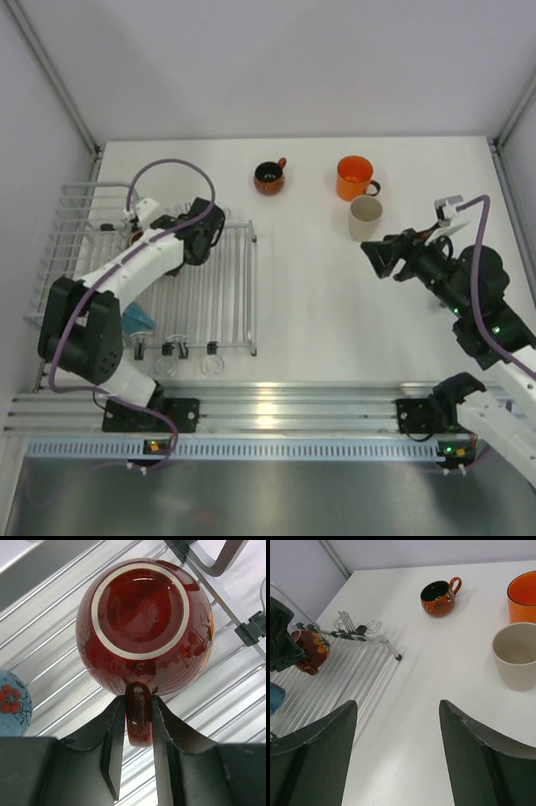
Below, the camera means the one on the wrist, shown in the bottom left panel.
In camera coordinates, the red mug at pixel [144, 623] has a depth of 12.7 centimetres.
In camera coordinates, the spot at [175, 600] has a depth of 12.4 centimetres.
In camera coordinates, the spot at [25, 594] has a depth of 26.2 centimetres.
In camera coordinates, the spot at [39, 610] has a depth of 26.0 centimetres.
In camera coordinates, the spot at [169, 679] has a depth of 13.0 centimetres.
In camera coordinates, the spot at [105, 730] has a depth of 8.7 centimetres.
